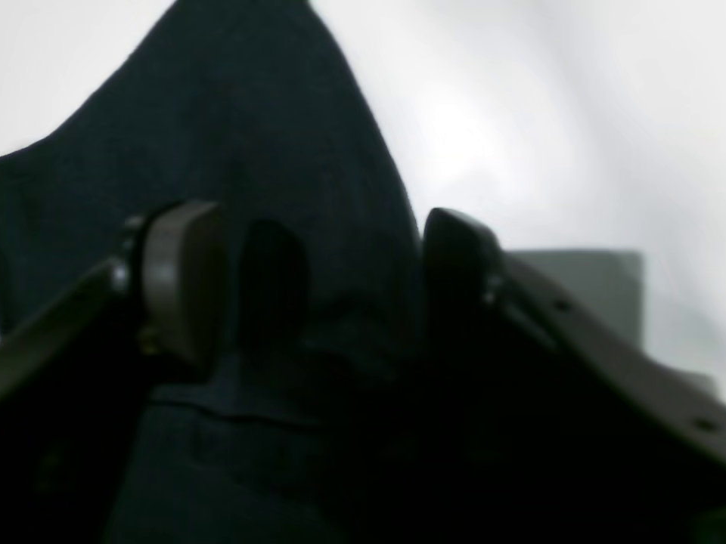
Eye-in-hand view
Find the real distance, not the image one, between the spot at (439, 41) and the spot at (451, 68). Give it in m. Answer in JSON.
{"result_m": 0.010}
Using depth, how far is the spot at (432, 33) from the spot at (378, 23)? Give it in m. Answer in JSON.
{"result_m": 0.020}
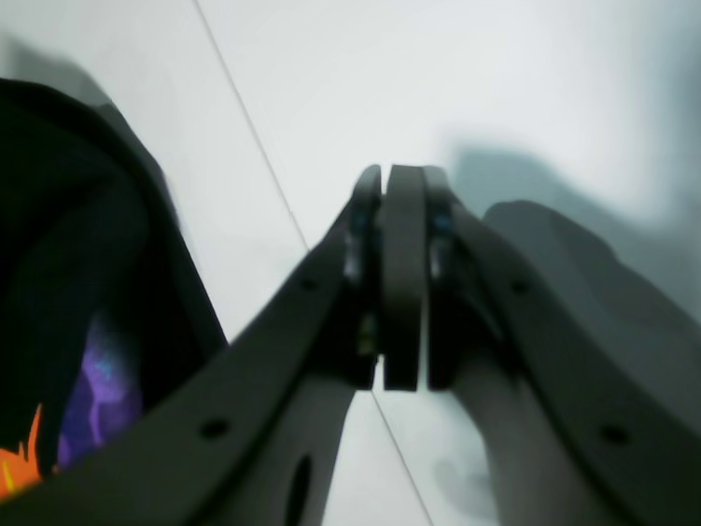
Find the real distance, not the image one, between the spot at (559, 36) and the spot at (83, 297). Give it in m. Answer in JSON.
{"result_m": 0.188}
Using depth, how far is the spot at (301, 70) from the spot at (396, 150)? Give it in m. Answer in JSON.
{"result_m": 0.047}
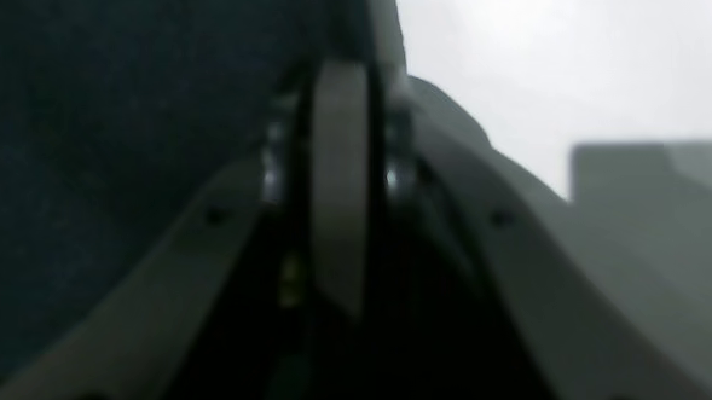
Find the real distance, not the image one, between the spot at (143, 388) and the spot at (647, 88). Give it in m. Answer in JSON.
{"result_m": 0.124}
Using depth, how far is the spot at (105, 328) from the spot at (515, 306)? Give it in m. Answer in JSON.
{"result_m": 0.043}
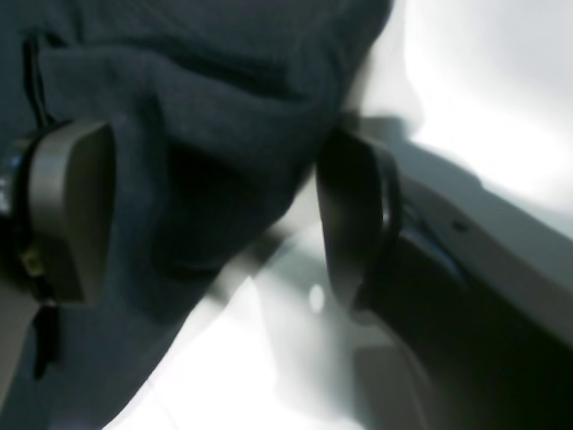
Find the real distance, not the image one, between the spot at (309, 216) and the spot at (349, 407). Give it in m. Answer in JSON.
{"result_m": 0.065}
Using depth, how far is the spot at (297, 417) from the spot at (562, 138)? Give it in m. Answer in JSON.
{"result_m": 0.114}
